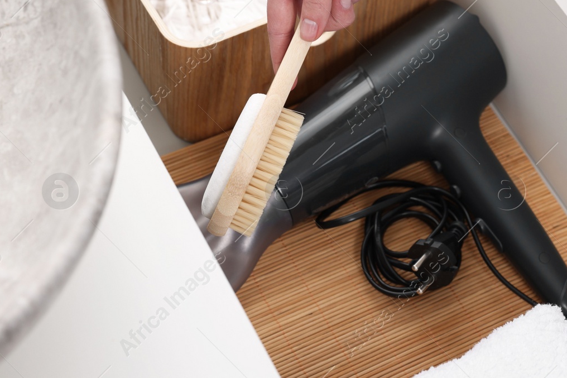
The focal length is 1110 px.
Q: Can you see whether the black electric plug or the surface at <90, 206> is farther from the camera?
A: black electric plug
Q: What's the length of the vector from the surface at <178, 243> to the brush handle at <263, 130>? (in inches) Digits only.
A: 4.1
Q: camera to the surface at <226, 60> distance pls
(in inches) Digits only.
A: 27.4
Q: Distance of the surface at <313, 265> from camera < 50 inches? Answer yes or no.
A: yes
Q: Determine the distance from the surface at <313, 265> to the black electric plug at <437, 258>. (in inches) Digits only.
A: 3.3
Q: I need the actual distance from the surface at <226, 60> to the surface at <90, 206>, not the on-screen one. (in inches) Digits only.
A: 11.3
